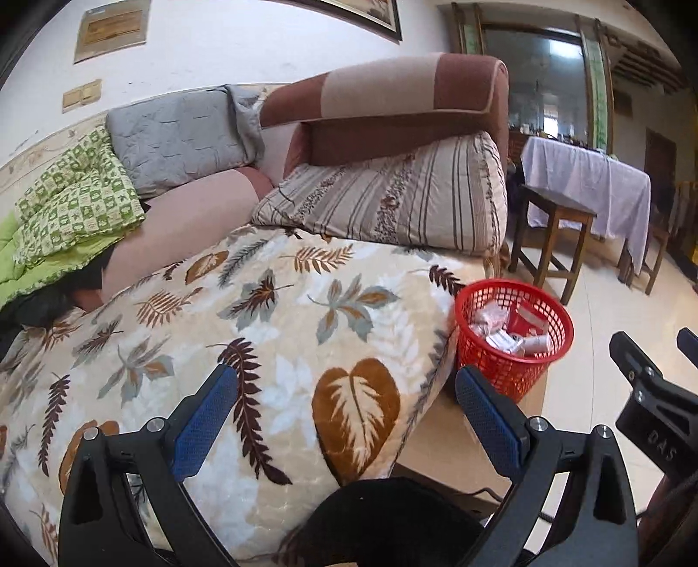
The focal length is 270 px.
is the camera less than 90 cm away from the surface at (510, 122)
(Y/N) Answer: N
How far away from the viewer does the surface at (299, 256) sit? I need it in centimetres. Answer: approx. 60.5 cm
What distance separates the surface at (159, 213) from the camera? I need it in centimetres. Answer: approx. 64.3 cm
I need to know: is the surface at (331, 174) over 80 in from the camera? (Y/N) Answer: N
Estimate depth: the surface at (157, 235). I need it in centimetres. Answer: approx. 63.0 cm
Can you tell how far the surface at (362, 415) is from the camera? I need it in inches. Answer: approx. 10.8 in
